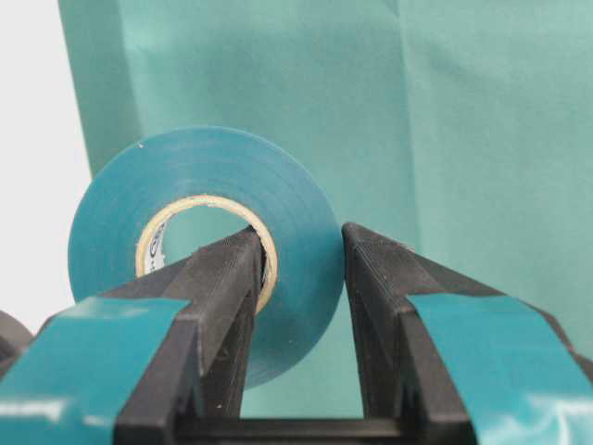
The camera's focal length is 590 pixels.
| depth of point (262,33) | 24.5 centimetres |
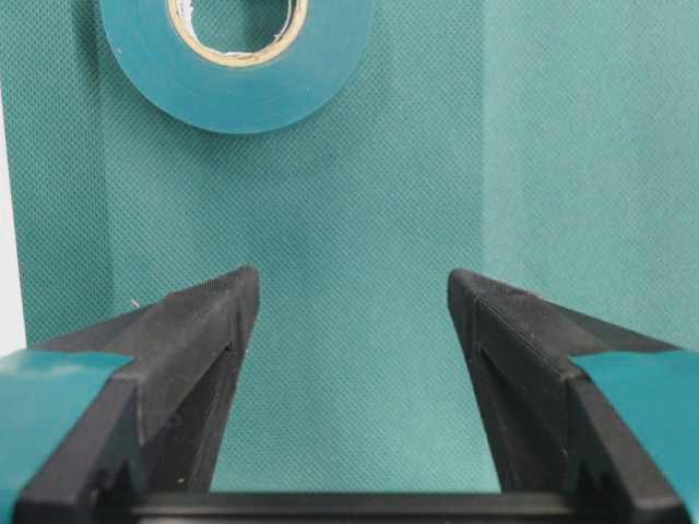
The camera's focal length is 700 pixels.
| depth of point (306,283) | 20.5 centimetres |
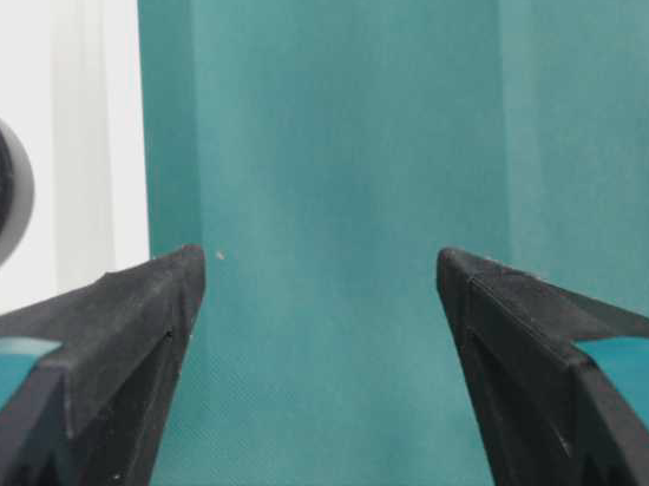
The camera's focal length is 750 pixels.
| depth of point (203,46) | 26.9 centimetres |
